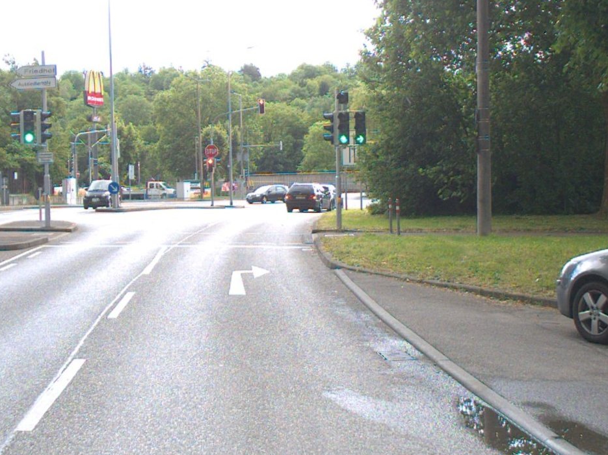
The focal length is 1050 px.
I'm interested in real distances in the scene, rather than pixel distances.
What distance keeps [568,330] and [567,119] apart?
112 feet

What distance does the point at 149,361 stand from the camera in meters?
9.69

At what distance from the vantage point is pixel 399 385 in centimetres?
883

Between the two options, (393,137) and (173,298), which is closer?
(173,298)

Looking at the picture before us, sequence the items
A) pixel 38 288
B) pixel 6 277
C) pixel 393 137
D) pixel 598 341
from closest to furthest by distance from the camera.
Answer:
pixel 598 341 → pixel 38 288 → pixel 6 277 → pixel 393 137

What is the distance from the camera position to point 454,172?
1554 inches

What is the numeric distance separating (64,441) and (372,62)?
102 feet

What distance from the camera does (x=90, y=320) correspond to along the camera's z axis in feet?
40.5

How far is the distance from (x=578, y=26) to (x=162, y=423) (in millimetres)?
14572

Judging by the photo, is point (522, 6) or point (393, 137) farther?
point (393, 137)

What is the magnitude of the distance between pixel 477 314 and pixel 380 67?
2740 cm

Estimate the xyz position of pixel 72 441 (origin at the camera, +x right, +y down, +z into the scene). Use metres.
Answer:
(-1.49, 1.31, 6.72)

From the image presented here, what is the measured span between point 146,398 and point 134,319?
14.9 feet

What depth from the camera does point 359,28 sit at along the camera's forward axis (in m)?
39.1

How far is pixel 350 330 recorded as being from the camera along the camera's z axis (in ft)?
39.0

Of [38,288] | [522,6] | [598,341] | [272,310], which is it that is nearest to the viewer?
[598,341]

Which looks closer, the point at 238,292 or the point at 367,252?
the point at 238,292

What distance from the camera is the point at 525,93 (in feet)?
132

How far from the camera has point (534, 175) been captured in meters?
37.2

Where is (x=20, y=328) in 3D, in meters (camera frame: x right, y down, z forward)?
(-3.19, 1.08, 11.69)

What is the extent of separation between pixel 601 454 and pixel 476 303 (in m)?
7.50

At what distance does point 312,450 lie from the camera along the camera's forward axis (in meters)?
6.54

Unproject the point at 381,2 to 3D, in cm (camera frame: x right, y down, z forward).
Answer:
(259, -719, 3525)
